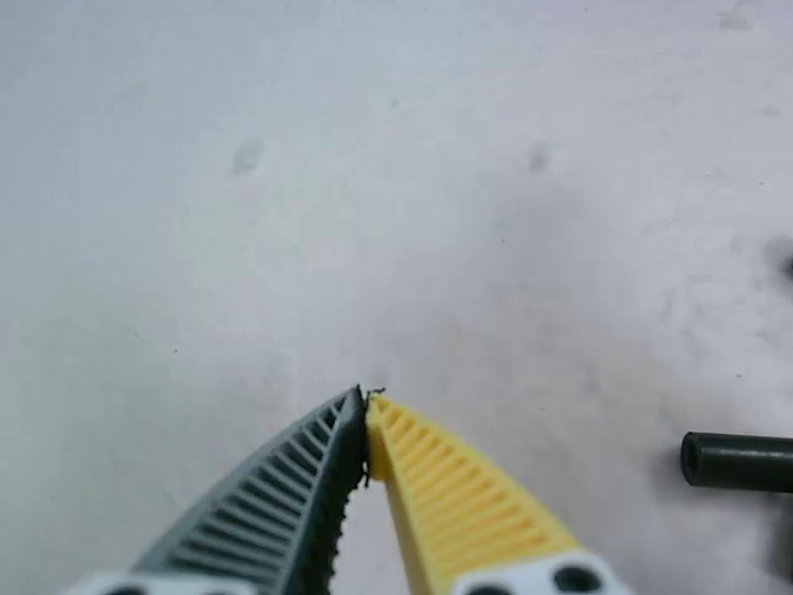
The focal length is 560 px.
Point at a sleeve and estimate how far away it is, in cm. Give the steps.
Position in the image: (737, 461)
Edge pixels: (735, 489), (739, 435)
Span in pixels = √((739 - 735)² + (489 - 435)²) = 54 px
Actual span ≈ 1.7 cm
Depth = focal length × actual span / span in pixels = 560 × 1.7 / 54 = 17.6 cm
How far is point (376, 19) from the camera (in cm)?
32.6
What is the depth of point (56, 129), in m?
0.304
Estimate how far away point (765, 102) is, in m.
0.272
